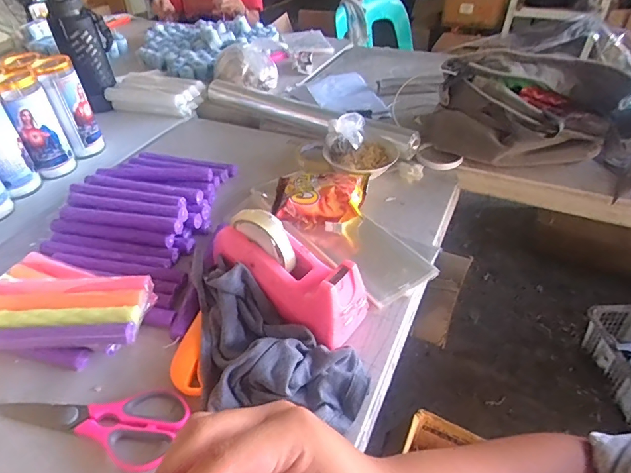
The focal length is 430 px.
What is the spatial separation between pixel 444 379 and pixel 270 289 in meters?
0.95

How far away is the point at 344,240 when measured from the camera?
0.62 metres

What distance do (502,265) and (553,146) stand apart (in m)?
0.93

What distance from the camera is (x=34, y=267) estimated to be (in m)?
0.52

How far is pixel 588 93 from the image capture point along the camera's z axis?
2.593 ft

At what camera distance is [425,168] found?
730 millimetres

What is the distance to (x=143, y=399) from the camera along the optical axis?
0.42m

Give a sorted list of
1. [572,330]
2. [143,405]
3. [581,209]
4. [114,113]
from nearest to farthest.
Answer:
1. [143,405]
2. [581,209]
3. [114,113]
4. [572,330]

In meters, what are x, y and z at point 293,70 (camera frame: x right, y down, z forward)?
(-0.058, -0.427, 1.092)

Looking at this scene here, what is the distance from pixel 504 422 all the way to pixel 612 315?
17.61 inches

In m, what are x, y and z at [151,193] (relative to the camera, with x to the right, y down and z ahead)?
(-0.246, -0.064, 0.625)

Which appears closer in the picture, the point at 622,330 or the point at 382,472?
the point at 382,472

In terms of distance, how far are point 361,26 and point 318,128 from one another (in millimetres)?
799

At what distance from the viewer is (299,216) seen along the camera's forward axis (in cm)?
61.8

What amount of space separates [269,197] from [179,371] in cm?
31.9

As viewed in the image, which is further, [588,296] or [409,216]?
[588,296]

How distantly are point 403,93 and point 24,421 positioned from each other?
2.864 ft

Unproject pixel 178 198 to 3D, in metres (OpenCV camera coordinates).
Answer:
(-0.200, -0.055, 0.610)

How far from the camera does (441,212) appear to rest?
67.0cm

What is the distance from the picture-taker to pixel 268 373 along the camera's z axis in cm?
41.7

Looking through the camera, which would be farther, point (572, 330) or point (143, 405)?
point (572, 330)

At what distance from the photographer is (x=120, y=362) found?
46.5 centimetres

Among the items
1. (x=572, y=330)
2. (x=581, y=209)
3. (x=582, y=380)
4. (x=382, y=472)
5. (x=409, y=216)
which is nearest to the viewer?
(x=382, y=472)
